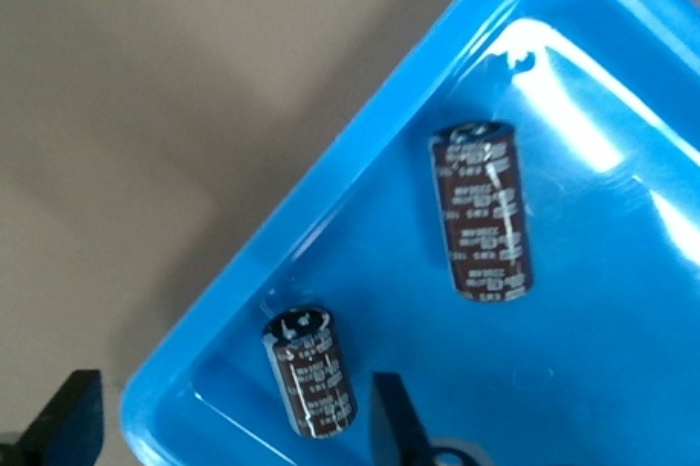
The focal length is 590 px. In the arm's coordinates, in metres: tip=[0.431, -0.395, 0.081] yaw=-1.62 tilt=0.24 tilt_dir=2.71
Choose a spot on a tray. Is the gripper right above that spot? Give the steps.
Tray: pixel (615, 372)
Where the gripper would land: (260, 301)
Offset right in the picture ~ 0.146 m
Offset up in the picture ~ -0.041 m
Picture right, in the arm's axes = (cos(yaw), sin(yaw)) = (cos(-1.62), sin(-1.62)) = (-0.049, -0.999)
Picture up, in the arm's axes = (-sin(yaw), cos(yaw)) = (0.999, -0.049)
Move = offset right * picture right + offset up * picture up = 0.146 * (-0.049, -0.999) + (-0.041) * (0.999, -0.049) = (-0.048, -0.144) m
New position = tip + move = (0.431, -0.395) + (-0.048, -0.144) = (0.383, -0.539) m
Distance to move = sqrt((-0.048)**2 + (-0.144)**2) = 0.152 m
Lined up (within 0.02 m)? 0.152 >= 0.02, so no
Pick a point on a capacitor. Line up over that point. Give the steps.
Capacitor: pixel (303, 349)
Where the gripper would land: (260, 301)
Offset right in the picture ~ 0.017 m
Offset up in the picture ~ -0.018 m
Picture right, in the arm's axes = (cos(yaw), sin(yaw)) = (cos(-1.62), sin(-1.62)) = (-0.049, -0.999)
Picture up, in the arm's axes = (-sin(yaw), cos(yaw)) = (0.999, -0.049)
Move = offset right * picture right + offset up * picture up = 0.017 * (-0.049, -0.999) + (-0.018) * (0.999, -0.049) = (-0.019, -0.016) m
New position = tip + move = (0.431, -0.395) + (-0.019, -0.016) = (0.412, -0.411) m
Distance to move = sqrt((-0.019)**2 + (-0.016)**2) = 0.025 m
Lined up before moving (within 0.02 m)? 0.025 >= 0.02, so no
